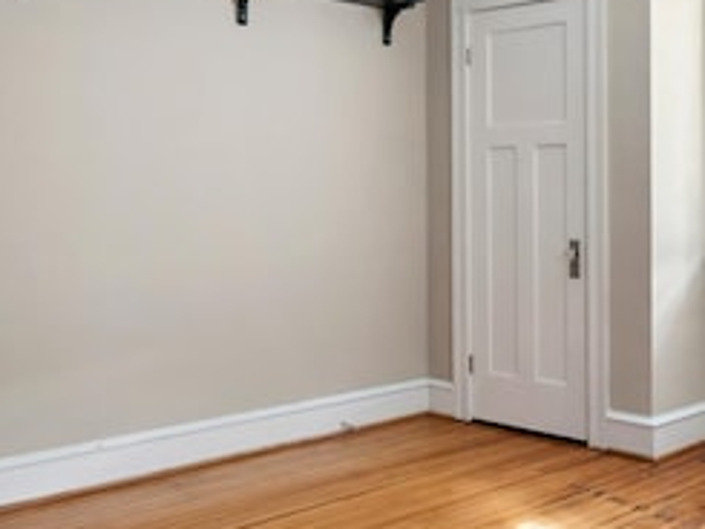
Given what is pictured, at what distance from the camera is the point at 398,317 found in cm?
467

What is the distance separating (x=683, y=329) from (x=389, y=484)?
1.53 meters

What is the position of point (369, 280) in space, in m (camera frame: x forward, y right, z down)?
(4.55, 0.12, 0.07)

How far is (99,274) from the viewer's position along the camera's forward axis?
3.77m

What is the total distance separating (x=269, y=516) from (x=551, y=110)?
2247 millimetres

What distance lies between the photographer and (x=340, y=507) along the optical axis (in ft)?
11.3

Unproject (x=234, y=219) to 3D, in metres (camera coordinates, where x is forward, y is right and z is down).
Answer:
(4.09, -0.52, -0.22)

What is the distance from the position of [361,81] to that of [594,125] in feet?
4.16

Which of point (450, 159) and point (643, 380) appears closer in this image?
point (643, 380)

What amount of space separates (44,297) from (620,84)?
2.63 metres

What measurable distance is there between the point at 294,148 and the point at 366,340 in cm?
109

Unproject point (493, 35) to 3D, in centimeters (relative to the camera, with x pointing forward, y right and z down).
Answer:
(431, 75, -120)

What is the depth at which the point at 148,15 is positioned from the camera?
3.79m

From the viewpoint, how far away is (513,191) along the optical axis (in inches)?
168

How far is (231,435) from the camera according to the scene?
13.6 feet

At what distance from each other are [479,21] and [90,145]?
6.58 feet

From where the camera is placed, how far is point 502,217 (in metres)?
4.35

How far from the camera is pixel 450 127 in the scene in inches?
178

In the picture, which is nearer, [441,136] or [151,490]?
[151,490]

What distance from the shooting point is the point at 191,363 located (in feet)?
13.2
